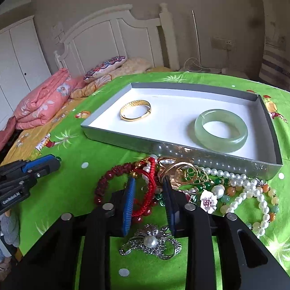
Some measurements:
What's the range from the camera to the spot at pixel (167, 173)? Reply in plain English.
14.3 cm.
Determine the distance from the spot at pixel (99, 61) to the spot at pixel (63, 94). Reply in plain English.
Roughly 52.9 cm in a straight line.
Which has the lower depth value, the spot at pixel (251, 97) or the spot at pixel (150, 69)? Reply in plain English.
Closer: the spot at pixel (251, 97)
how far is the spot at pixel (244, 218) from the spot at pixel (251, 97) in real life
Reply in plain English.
About 21.8 cm apart.
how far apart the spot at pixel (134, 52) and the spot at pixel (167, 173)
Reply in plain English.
approx 116.7 cm
